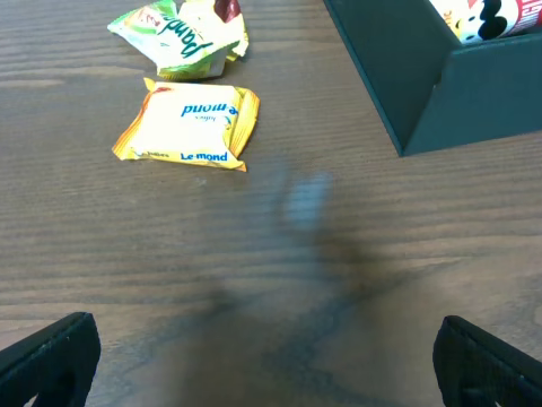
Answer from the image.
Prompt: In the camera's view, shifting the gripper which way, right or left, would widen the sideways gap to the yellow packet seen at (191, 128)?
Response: right

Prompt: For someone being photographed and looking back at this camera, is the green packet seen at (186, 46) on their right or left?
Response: right

